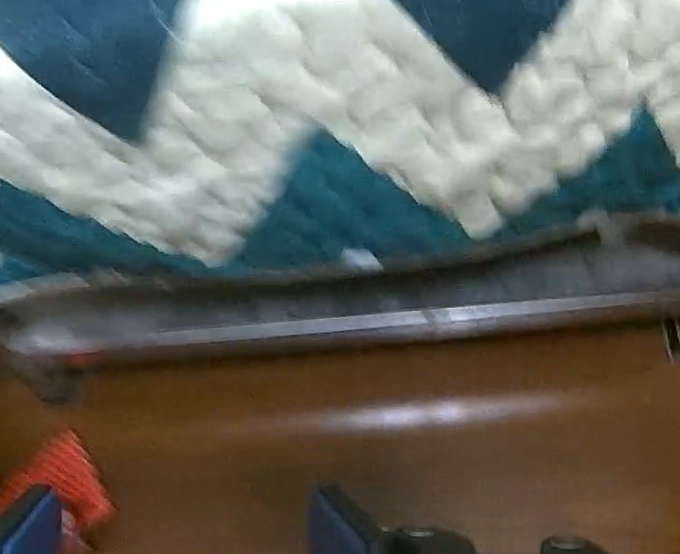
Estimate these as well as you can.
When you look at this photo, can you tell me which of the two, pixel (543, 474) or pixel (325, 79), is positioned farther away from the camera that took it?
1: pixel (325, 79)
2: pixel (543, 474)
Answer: 2
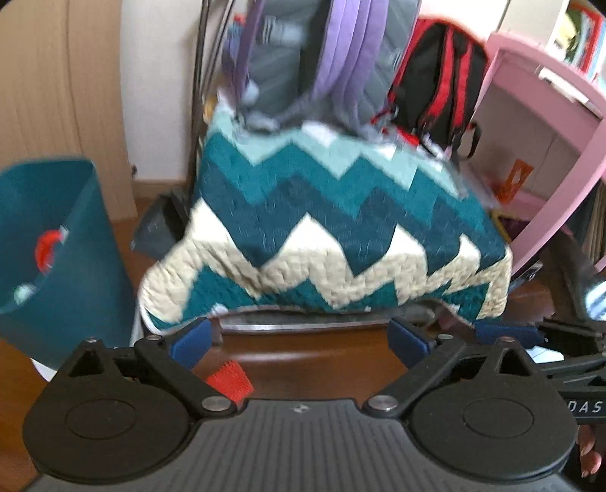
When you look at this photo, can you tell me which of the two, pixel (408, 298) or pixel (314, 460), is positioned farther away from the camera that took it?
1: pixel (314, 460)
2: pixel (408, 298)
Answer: 2
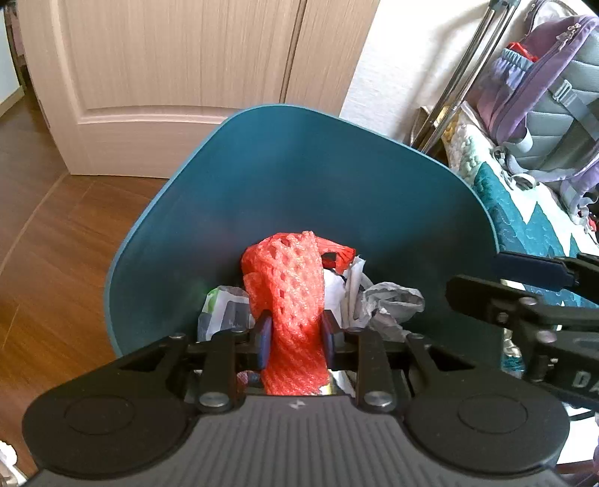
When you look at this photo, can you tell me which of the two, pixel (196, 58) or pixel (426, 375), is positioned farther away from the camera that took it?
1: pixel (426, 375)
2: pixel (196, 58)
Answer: 2
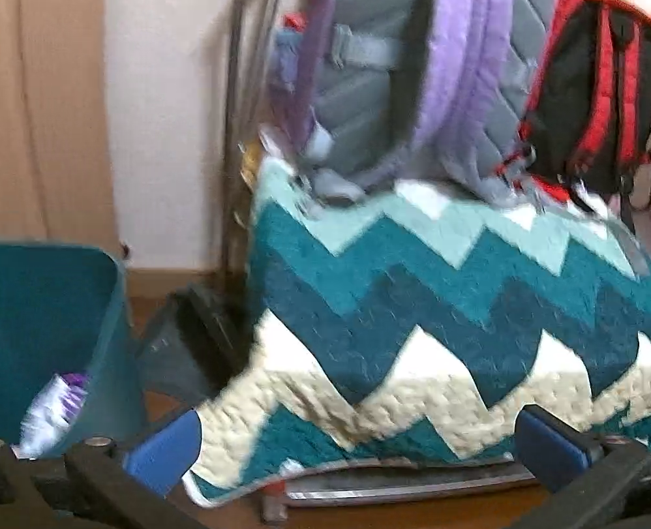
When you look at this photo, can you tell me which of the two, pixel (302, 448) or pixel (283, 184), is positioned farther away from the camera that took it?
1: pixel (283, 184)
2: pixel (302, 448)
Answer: 1
